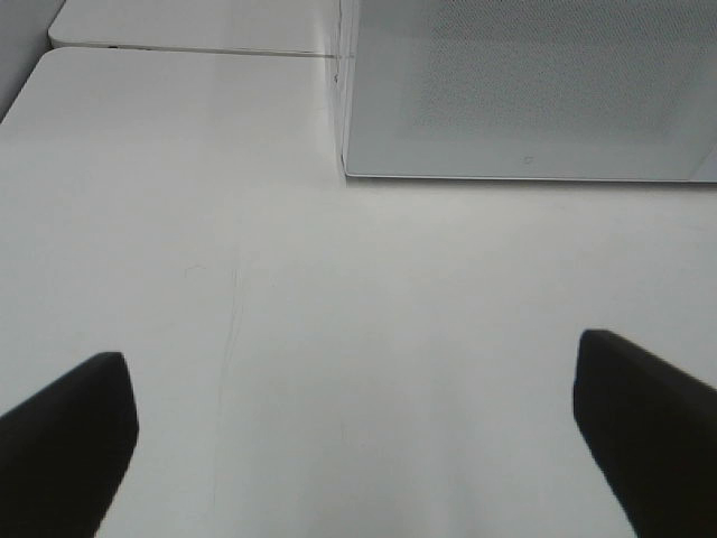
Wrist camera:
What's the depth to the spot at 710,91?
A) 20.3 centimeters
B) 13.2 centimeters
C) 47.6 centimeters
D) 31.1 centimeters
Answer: C) 47.6 centimeters
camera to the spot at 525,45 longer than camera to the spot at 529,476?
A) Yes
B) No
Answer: A) Yes
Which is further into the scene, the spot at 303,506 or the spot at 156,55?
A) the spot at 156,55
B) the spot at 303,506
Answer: A) the spot at 156,55
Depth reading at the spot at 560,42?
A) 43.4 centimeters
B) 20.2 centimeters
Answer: A) 43.4 centimeters
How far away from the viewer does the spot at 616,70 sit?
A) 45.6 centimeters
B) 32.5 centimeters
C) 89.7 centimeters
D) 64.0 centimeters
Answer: A) 45.6 centimeters
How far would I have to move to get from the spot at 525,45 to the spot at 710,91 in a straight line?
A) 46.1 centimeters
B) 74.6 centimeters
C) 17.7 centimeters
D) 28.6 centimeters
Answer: C) 17.7 centimeters
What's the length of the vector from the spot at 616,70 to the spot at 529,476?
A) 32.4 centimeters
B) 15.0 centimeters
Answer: A) 32.4 centimeters
